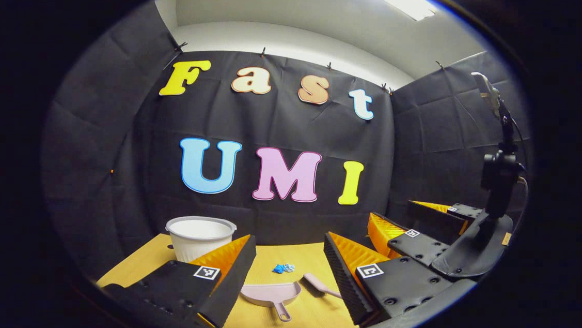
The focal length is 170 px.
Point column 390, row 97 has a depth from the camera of 1.167 m.
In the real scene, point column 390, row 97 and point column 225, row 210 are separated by 1.591 m, point to point.
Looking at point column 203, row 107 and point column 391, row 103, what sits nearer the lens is point column 203, row 107.
